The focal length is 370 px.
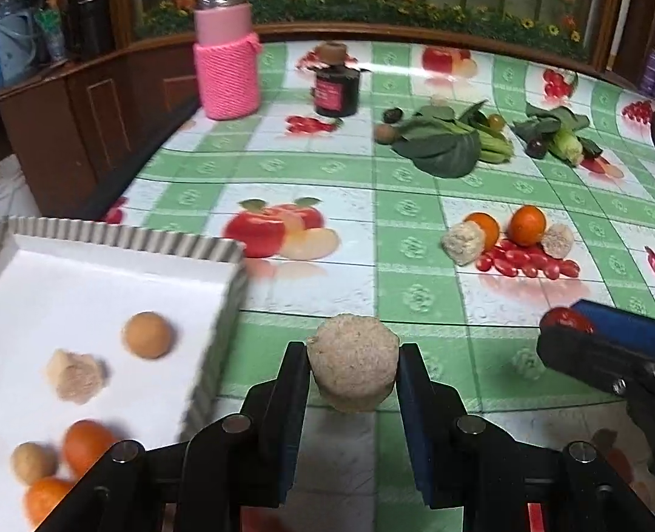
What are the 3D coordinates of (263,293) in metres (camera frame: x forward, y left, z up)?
(0.242, 0.042, -0.018)

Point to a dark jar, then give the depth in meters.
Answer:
[335,85], 0.410 meters

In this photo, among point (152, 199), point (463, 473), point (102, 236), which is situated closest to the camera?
point (463, 473)

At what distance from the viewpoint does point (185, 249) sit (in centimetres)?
22.3

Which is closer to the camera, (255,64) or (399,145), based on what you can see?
(399,145)

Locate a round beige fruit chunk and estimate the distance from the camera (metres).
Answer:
(352, 369), 0.106 metres

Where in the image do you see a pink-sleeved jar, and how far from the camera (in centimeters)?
(226, 53), 37.2 centimeters

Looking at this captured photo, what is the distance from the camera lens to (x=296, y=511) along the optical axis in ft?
0.479

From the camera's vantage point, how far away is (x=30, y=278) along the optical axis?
225 mm

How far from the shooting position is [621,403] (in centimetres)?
17.3

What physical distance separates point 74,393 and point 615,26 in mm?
1740

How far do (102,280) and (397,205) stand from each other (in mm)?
240

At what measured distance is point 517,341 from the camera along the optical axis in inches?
8.40

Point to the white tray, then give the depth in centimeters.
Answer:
(124, 239), 22.4 centimeters

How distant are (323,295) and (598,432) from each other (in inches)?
7.76

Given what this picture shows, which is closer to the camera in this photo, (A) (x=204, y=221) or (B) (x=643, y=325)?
(B) (x=643, y=325)

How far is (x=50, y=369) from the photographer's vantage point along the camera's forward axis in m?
0.155

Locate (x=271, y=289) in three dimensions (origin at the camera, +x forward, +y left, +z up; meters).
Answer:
(0.245, 0.037, -0.015)

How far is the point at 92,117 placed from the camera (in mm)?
1115

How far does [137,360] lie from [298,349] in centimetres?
13.2

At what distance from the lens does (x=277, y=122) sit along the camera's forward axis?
42.9 centimetres
